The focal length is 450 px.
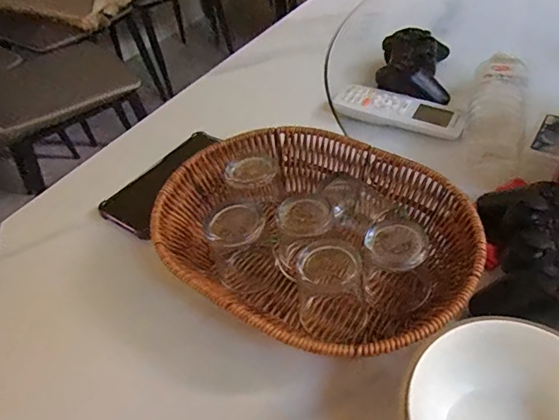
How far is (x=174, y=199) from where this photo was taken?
414 mm

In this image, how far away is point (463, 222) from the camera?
0.34 m

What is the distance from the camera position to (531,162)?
445mm

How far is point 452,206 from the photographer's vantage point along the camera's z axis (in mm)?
356

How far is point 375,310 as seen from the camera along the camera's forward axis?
34.8 centimetres

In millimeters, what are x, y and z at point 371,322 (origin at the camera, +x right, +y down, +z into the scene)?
(74, 89, 344)

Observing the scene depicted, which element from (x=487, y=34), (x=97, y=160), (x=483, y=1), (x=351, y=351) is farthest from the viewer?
(x=483, y=1)

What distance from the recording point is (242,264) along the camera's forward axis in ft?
1.33

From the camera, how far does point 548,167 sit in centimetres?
44.1

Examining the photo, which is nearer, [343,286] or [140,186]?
[343,286]

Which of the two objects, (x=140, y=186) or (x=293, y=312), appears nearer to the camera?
(x=293, y=312)

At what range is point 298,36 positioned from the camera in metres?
0.79

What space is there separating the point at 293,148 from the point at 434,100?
21.4 cm

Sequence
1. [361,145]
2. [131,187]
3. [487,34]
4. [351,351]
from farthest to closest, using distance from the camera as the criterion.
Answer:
[487,34] > [131,187] > [361,145] > [351,351]

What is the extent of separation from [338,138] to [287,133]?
0.06 metres

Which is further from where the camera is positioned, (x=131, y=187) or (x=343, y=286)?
(x=131, y=187)

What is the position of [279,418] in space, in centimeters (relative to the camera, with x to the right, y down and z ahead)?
(0.0, 14.6, 30.5)

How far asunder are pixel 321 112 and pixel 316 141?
0.17 meters

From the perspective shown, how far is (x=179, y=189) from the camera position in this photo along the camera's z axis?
16.60 inches

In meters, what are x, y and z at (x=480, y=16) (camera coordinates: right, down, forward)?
(0.335, -0.320, 0.735)

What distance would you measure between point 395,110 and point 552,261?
281mm

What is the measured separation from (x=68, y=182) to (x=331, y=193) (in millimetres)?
339

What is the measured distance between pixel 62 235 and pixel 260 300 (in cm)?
24.1
